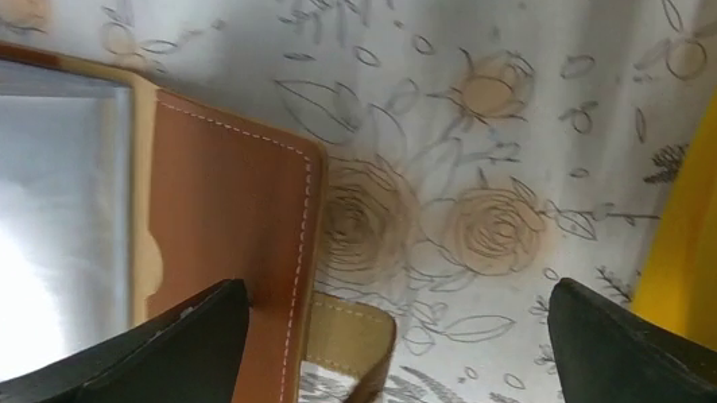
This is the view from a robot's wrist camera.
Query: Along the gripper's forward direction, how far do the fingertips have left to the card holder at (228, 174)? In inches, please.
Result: 0.9 in
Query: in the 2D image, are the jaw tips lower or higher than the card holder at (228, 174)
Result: Lower
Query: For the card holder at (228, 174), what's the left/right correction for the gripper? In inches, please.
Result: Left 1.7 in
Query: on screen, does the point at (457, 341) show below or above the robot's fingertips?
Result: Below
